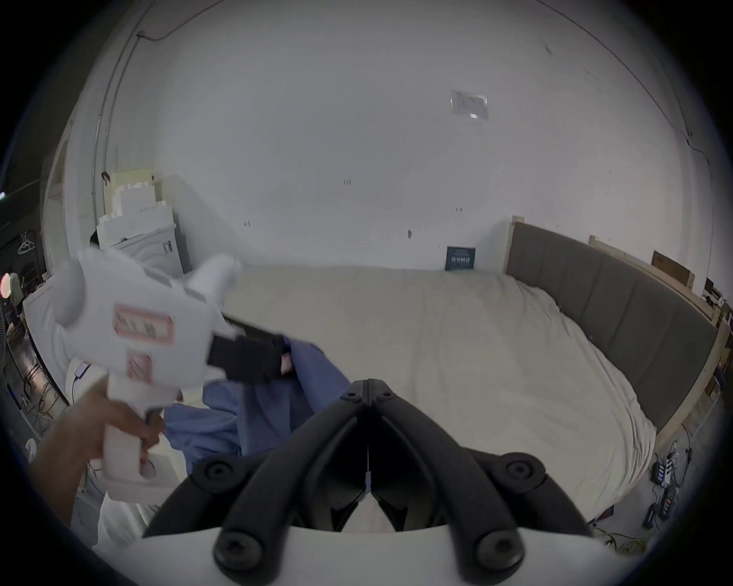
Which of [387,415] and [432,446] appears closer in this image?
[432,446]

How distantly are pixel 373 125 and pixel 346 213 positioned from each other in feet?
1.687

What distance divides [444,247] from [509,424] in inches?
39.80

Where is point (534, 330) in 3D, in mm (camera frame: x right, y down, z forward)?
(534, 117, 546)

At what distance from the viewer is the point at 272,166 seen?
103.0 cm

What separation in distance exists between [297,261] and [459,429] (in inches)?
46.73

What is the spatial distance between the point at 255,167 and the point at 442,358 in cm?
134.1

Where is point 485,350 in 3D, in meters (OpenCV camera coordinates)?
(0.318, 0.152, 0.510)

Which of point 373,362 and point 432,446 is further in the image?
point 373,362

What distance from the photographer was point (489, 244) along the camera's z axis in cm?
112.7

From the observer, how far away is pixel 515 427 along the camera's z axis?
0.990ft

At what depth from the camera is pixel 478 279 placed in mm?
962

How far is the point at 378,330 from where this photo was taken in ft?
2.020

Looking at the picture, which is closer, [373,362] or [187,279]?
[373,362]

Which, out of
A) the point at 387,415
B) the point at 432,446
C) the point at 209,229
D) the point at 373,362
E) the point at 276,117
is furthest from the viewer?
the point at 209,229

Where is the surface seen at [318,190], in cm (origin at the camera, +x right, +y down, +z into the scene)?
(-26.0, -56.2, 108.3)

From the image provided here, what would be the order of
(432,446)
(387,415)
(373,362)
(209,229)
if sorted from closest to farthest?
(432,446), (387,415), (373,362), (209,229)

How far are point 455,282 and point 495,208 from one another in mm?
567

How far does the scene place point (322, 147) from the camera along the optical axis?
98.0 centimetres

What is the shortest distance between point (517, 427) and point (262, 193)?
147.6 centimetres

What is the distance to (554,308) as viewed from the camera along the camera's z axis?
61.3 cm

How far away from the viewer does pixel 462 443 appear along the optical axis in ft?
0.975

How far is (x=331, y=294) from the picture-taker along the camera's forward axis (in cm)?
83.4
